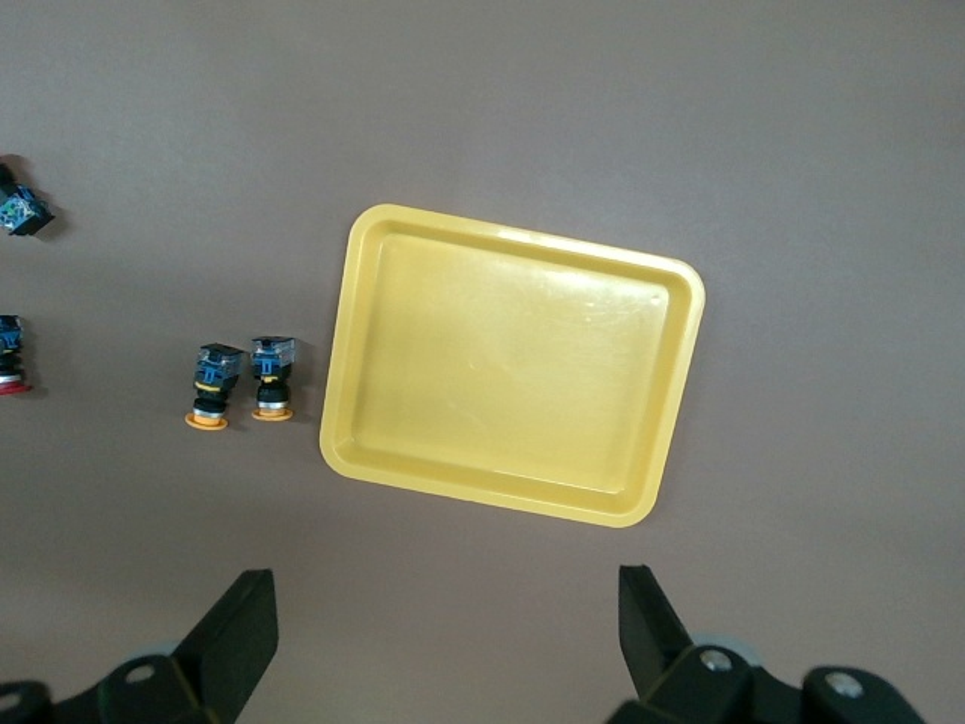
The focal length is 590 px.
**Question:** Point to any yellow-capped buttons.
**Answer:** column 273, row 377

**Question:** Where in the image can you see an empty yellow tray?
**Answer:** column 498, row 483

